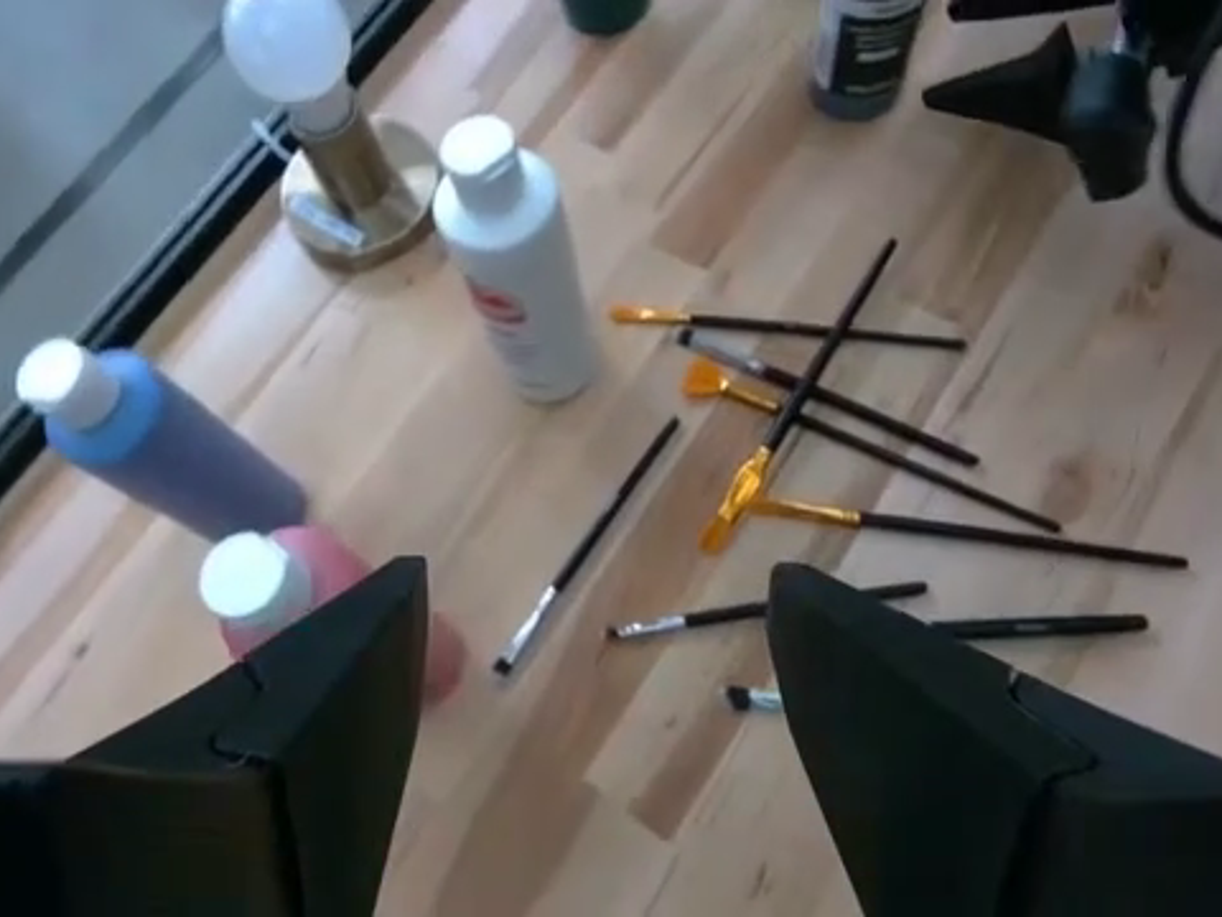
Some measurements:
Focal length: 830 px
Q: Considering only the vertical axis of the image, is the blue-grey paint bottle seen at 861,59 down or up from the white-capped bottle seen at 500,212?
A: up
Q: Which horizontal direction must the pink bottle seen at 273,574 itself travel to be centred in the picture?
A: right
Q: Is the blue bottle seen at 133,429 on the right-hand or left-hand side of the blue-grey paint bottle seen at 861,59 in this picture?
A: left
